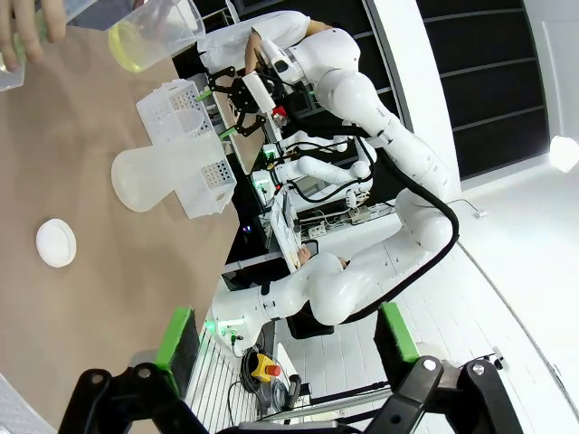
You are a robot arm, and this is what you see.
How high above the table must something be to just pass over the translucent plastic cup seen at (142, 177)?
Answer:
16.4 centimetres
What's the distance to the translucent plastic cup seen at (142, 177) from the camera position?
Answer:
45.4 centimetres
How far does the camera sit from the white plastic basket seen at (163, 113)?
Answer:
57.6 centimetres
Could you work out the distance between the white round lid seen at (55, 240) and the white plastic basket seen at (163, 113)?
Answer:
35.9 centimetres
